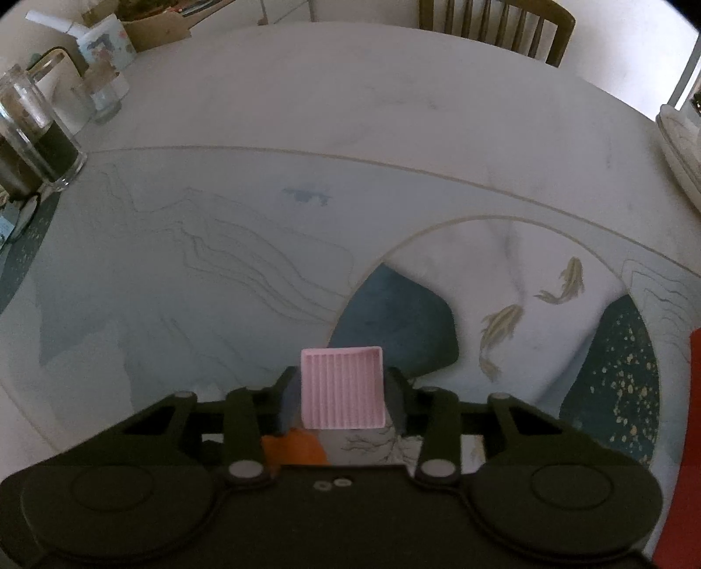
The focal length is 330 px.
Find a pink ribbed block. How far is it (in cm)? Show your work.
Pixel: (341, 380)
Opposite edges: (341, 348), (343, 428)
Apparent size = √((343 − 341)² + (428 − 348)²) = 80 px
True size ≈ 3.6 cm
Depth = focal length × true size ÷ apparent size = 330 × 3.6 ÷ 80 = 14.8 cm
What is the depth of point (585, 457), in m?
0.05
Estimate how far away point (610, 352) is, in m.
0.16
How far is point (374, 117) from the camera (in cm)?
25.5
